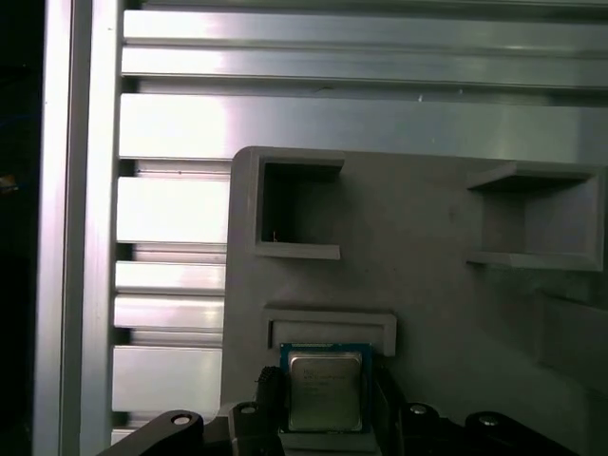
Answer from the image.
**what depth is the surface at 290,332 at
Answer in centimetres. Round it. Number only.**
16

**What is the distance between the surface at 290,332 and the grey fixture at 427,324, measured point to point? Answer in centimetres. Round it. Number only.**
6

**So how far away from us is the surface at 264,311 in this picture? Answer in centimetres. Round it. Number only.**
16

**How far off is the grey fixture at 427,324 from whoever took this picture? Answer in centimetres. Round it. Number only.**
17

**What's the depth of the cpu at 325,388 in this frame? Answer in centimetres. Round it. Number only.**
14

